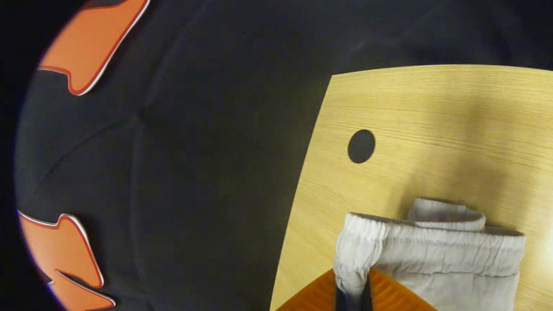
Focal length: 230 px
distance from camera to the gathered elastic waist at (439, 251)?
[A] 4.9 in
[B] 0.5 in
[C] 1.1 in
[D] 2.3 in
[A] 4.9 in
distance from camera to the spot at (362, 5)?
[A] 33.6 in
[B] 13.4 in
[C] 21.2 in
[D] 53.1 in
[B] 13.4 in
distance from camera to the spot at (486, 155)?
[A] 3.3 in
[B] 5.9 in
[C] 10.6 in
[B] 5.9 in
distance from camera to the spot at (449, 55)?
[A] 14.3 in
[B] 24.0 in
[A] 14.3 in
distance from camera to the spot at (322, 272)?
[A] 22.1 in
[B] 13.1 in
[B] 13.1 in
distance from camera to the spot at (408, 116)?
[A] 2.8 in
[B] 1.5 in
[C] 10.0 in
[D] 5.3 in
[C] 10.0 in
